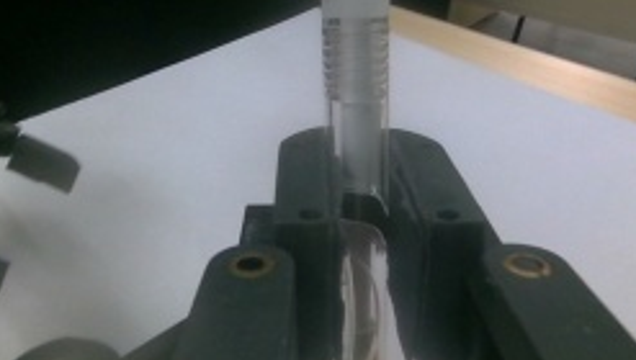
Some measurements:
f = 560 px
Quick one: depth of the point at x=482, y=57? 560 mm
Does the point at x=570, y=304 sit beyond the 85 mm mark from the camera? no
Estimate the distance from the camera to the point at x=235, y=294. 64 mm
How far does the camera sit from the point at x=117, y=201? 386 mm
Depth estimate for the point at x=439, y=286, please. 77 mm
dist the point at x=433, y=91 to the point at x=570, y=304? 425 mm
